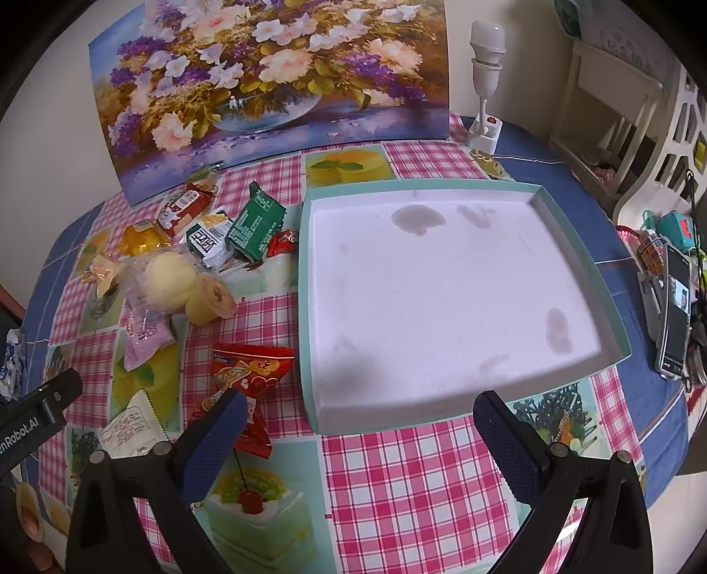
[request] The spot at pixel 314,94 closer than the spot at pixel 419,312?
[reply] No
[request] Is the separation between the spot at pixel 389,201 and the camera under 560 mm?
[reply] Yes
[request] Tell me if the spot at pixel 246,391 is farther away than the spot at pixel 380,325.
[reply] No
[request] Tell me the distance from the camera to the spot at pixel 282,259. Report lengths in mm.
[reply] 260 mm
[request] How much distance separates the camera from the spot at pixel 576,208? Report lengths in mm.
[reply] 289 mm
[request] Next, the distance between the spot at pixel 314,94 and the spot at pixel 282,259. Report lengths in mm.
[reply] 268 mm
[request] Compute the norm of the vector from the spot at pixel 380,325 to the spot at pixel 389,201. Report lengths in mm.
[reply] 149 mm
